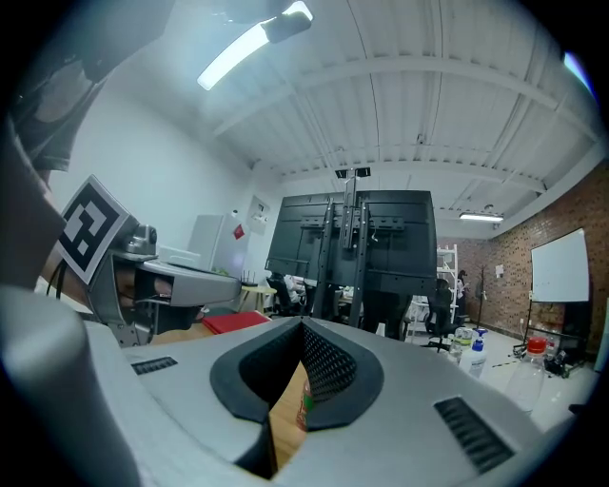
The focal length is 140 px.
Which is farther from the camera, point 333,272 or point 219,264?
point 219,264

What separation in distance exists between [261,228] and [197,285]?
107.08 inches

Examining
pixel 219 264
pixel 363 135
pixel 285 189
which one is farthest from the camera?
pixel 285 189

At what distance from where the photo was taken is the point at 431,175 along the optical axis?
6.720ft

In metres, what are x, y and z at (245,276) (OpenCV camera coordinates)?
(-1.015, 0.585, 2.407)

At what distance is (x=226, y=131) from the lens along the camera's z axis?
1.96 meters

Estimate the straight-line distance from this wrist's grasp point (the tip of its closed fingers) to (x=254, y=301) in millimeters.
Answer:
2631

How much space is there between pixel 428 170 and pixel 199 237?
3640mm

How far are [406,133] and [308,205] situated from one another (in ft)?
6.27

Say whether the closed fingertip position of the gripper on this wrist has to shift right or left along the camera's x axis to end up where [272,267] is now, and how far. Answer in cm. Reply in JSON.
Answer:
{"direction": "left", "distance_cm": 25.7}

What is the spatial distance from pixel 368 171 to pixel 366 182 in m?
2.14

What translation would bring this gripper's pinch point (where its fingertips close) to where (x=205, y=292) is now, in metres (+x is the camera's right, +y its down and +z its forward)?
(-0.096, -0.001, 0.023)

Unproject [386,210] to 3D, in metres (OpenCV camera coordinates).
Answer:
(0.593, -0.232, 0.930)

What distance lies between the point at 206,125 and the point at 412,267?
3.18 m

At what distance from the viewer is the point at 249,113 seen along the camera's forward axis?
4.747 ft

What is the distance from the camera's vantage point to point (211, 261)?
145.2cm

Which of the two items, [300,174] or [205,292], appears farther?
[300,174]

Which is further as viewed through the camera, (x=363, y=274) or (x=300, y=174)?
(x=300, y=174)

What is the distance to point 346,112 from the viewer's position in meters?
1.48

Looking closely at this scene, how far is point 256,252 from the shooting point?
262.3 cm

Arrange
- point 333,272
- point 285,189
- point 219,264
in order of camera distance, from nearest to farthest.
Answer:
point 333,272
point 219,264
point 285,189

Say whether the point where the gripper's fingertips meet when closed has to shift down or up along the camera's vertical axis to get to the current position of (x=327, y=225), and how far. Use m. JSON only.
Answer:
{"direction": "up", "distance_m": 0.167}

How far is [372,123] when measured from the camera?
152.9cm

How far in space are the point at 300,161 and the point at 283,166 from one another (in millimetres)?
435

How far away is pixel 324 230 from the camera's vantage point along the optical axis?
0.94 metres

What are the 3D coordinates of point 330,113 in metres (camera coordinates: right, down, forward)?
(0.367, -1.759, 1.543)

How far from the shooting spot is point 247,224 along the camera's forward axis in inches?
96.32
